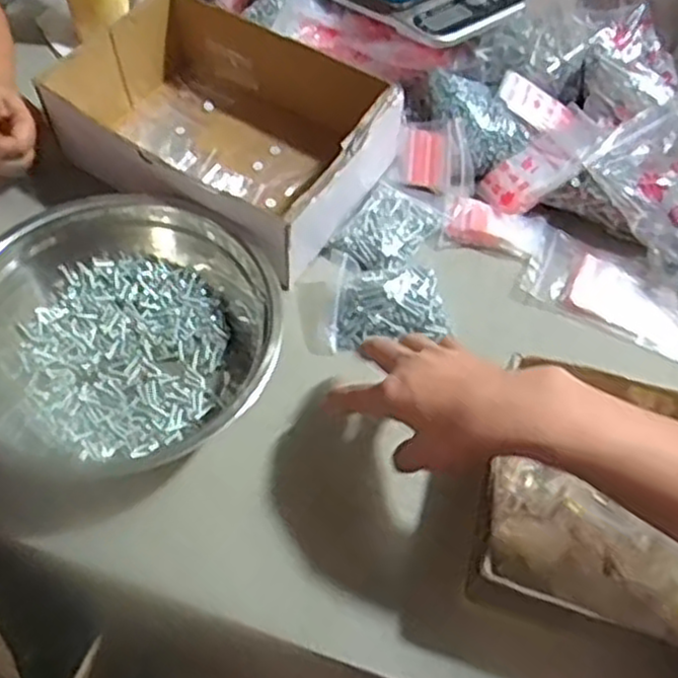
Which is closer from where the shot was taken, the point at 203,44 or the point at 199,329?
the point at 199,329

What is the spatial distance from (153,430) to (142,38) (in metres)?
0.408

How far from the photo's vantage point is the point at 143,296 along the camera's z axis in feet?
2.162

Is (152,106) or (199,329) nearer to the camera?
(199,329)

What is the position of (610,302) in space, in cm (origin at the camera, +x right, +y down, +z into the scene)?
(24.8, -3.6, 70.4)

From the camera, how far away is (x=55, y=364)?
62.0 centimetres

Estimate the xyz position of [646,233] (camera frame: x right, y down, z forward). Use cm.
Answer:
(28.2, -9.8, 69.8)

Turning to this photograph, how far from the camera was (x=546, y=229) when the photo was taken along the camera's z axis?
0.742 metres

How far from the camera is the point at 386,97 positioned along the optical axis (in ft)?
2.178

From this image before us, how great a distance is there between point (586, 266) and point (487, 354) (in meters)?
0.126

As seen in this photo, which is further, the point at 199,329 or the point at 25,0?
the point at 25,0

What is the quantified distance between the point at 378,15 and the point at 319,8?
0.080 metres

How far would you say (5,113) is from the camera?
0.676 m

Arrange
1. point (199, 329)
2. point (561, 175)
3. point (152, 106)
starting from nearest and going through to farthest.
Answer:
point (199, 329) → point (561, 175) → point (152, 106)

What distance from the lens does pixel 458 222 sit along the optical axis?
733 mm

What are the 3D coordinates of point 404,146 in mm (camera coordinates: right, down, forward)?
(67, -196, 757)

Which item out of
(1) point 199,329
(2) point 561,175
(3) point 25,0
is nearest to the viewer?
(1) point 199,329

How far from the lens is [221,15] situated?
0.743m

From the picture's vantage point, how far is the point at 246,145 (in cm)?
76.5

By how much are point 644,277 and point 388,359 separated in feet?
1.024

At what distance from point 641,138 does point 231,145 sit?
398 mm

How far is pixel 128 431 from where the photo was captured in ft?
1.957

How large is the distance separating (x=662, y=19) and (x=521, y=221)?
0.330 metres
